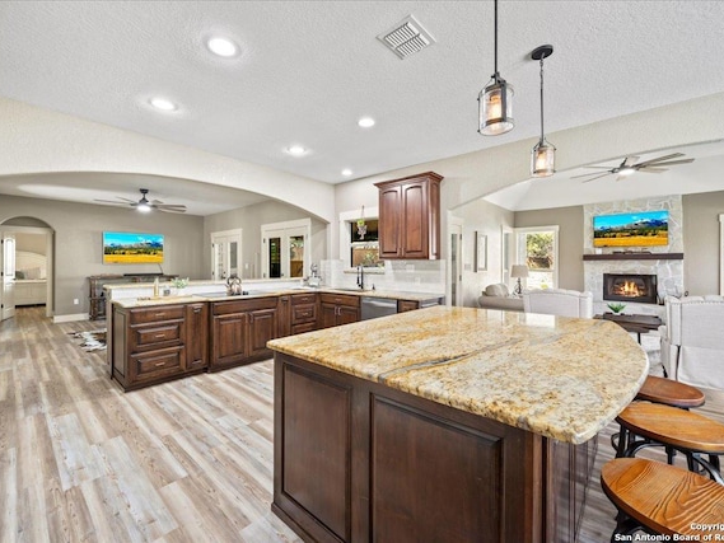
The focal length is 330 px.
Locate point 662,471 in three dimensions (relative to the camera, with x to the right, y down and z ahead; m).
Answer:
(1.00, 0.67, 1.12)

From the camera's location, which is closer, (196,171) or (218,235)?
(196,171)

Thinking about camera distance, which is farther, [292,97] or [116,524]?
[292,97]

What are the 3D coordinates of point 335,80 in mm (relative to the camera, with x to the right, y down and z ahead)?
(-201, -1434, 2465)

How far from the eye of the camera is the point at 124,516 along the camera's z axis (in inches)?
64.9

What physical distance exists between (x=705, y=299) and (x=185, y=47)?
4.59 m

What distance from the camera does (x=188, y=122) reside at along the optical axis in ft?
10.4

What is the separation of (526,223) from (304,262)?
19.1ft

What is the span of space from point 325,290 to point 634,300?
6.47 meters

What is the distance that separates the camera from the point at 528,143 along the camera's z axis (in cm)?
365

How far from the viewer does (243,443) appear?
2340 millimetres

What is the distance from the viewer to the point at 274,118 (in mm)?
3127

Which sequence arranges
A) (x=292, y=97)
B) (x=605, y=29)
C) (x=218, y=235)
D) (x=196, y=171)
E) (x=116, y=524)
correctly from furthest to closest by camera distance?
(x=218, y=235), (x=196, y=171), (x=292, y=97), (x=605, y=29), (x=116, y=524)

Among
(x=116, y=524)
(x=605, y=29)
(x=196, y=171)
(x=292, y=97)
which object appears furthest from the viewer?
(x=196, y=171)

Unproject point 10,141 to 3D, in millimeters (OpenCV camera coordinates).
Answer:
(-2937, -1085, 2686)

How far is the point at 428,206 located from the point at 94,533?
3995 millimetres

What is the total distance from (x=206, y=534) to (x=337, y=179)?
4.71m

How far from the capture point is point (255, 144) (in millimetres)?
3769

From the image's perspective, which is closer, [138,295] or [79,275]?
[138,295]

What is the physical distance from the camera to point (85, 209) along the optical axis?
7486 mm

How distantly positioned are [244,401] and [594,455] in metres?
2.72

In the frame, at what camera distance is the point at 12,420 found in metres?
2.61

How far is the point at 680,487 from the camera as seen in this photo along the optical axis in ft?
3.39
